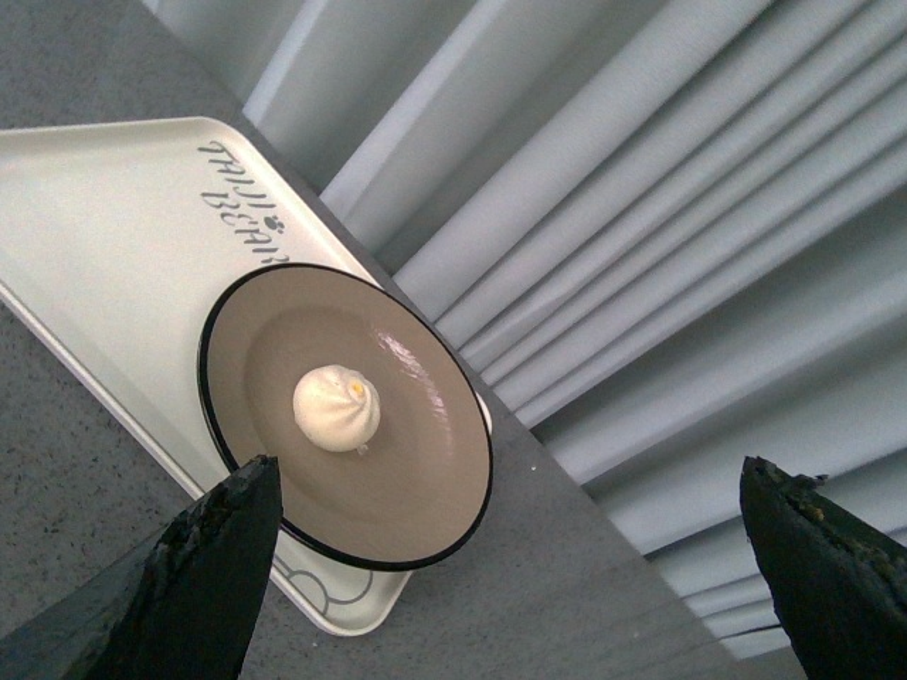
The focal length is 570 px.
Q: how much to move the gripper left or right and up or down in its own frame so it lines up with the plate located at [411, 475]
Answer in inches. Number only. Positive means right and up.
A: (-1.4, -7.5)
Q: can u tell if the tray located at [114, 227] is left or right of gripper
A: left
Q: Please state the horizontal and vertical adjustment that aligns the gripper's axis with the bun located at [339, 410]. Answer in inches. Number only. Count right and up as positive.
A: (-3.0, -4.9)
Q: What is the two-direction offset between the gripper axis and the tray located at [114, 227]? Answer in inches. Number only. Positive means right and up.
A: (-9.1, -1.8)
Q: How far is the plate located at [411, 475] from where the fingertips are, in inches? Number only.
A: 11.1
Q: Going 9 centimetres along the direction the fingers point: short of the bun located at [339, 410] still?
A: Yes
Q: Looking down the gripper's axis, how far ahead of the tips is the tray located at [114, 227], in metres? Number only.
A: 0.279
